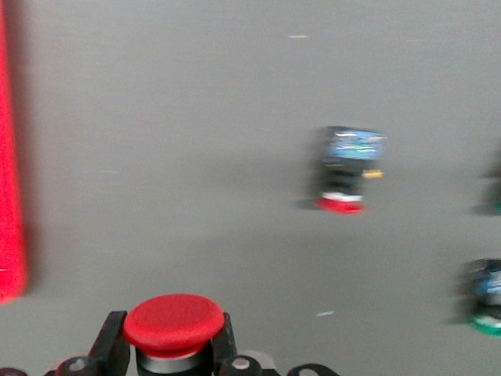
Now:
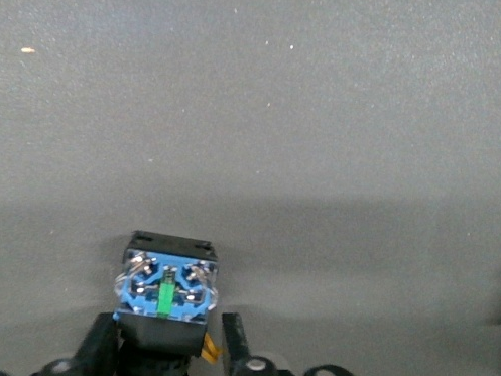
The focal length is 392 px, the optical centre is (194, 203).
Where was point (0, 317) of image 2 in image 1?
[263, 160]
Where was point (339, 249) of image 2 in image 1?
[421, 137]
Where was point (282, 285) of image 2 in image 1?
[393, 153]
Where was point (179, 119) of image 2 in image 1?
[361, 72]
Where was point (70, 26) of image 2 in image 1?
[320, 27]
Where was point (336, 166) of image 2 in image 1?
[427, 98]
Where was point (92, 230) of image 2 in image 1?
[312, 122]
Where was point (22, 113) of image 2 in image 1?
[291, 66]
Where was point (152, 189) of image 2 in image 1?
[343, 104]
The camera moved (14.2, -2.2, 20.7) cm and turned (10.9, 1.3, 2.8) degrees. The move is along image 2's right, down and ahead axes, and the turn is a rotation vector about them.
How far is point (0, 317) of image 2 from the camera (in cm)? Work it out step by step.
Same point in image 1: (263, 160)
Lens distortion: small
Without the rotation = (263, 160) rotated by (-10.9, -1.3, -2.8) degrees = (253, 232)
Disparity in x = 253 - 0 = 253 px
Pixels from centre = 253 - 194 = 59 px
Depth = (focal length * move right - pixels from centre * move ahead) / disparity = (392 * 14.2 - 59 * 20.7) / 253 = (5566.4 - 1221.3) / 253 = 4345.1 / 253 = 17.2 cm
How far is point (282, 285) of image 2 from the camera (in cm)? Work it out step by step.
Same point in image 1: (393, 153)
Lens distortion: small
Without the rotation = (393, 153) rotated by (-10.9, -1.3, -2.8) degrees = (380, 219)
Disparity in x = 380 - 282 = 98 px
Pixels from centre = 380 - 194 = 186 px
Depth = (focal length * move right - pixels from centre * move ahead) / disparity = (392 * 14.2 - 186 * 20.7) / 98 = (5566.4 - 3850.2) / 98 = 1716.2 / 98 = 17.5 cm
